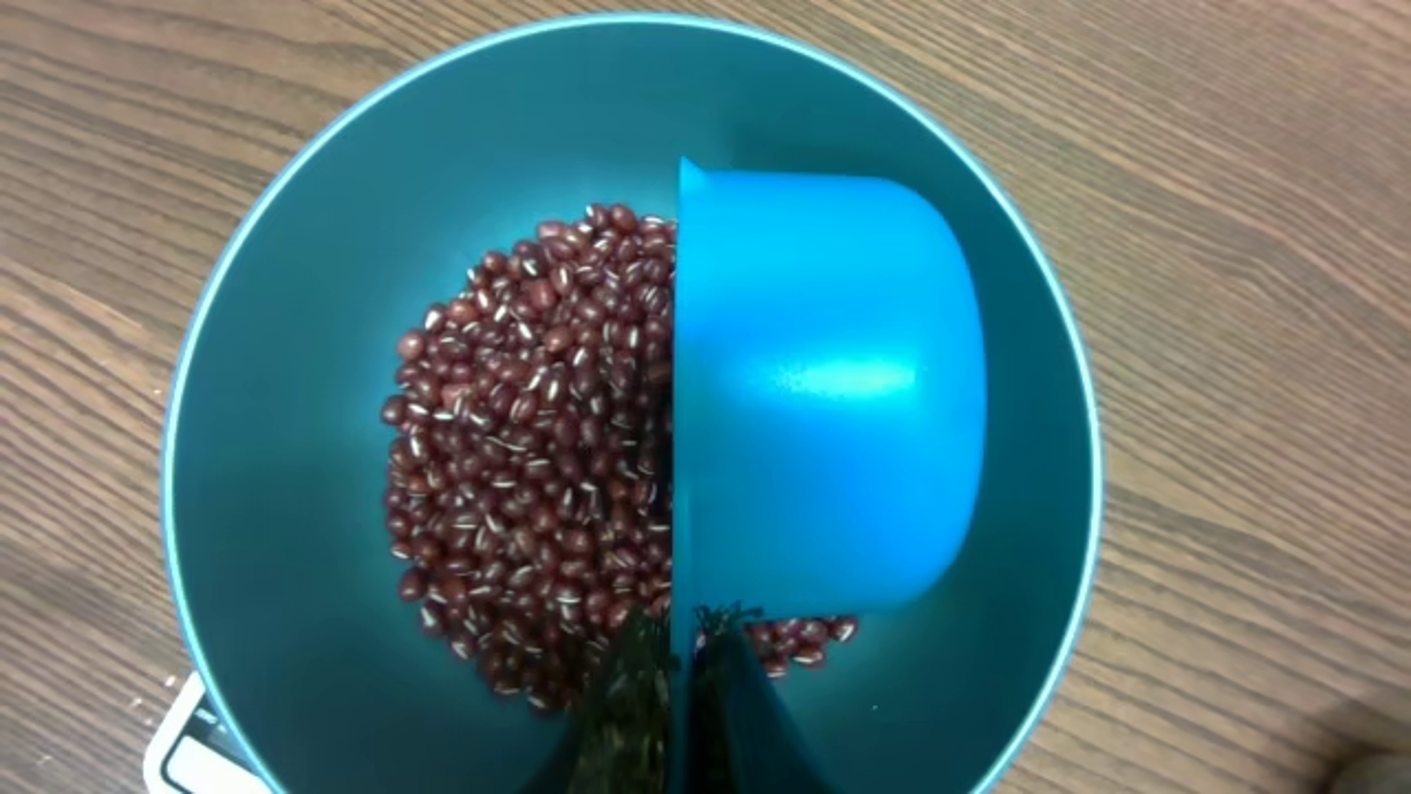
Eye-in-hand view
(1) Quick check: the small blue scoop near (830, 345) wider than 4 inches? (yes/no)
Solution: No.
